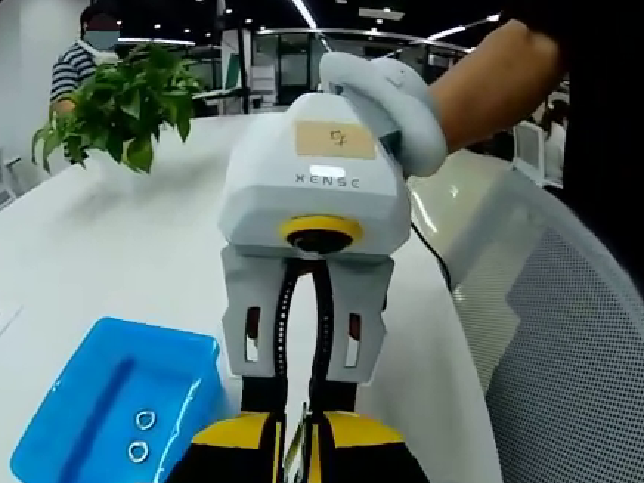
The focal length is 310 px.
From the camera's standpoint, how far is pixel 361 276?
0.496ft

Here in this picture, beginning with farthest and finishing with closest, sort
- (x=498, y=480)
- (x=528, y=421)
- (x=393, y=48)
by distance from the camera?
(x=393, y=48) → (x=528, y=421) → (x=498, y=480)

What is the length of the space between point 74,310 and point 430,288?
44.7cm

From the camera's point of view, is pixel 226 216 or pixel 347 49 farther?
pixel 347 49

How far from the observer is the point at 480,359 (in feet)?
0.969

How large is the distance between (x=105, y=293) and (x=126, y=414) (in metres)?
0.193

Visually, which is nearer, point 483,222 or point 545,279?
point 545,279

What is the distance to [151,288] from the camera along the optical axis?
33.9cm

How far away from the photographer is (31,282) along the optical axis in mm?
324

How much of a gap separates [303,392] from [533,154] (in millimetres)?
2156

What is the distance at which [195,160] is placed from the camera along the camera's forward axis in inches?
32.71

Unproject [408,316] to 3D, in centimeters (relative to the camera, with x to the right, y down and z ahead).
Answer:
(9.5, 8.0, 32.3)

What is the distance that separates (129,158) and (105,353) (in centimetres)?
44.8

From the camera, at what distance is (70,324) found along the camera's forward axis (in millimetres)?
270

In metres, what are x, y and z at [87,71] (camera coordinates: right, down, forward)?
(-1.015, -0.813, 0.958)

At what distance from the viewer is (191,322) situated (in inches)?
11.72

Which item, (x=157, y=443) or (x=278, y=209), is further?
(x=157, y=443)

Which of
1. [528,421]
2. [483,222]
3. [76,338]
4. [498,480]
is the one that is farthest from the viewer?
[483,222]

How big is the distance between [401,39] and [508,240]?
618.7 cm

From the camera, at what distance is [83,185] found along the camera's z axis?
2.311 feet

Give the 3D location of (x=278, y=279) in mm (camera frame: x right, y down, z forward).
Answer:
(-21, 18, 147)

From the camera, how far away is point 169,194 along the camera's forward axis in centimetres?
60.4

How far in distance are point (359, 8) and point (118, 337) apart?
6.005m
